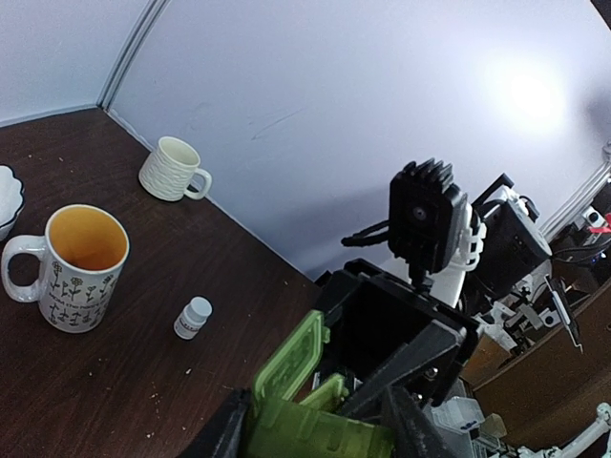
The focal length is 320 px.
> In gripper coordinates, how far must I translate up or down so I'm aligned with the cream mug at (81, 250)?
down 1.8in
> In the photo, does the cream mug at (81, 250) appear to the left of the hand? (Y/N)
Y
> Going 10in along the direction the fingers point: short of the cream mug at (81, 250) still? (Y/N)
N
